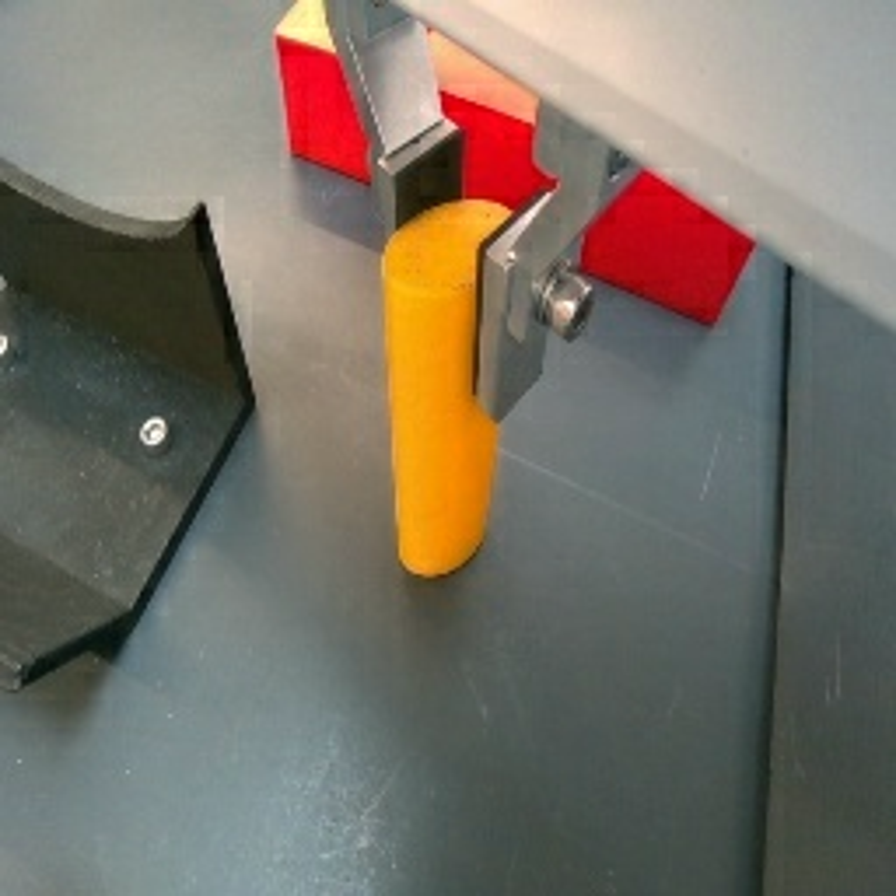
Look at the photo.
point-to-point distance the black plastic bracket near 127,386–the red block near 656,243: 23 cm.
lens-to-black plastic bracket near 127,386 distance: 22 cm.
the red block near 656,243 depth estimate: 25 cm.
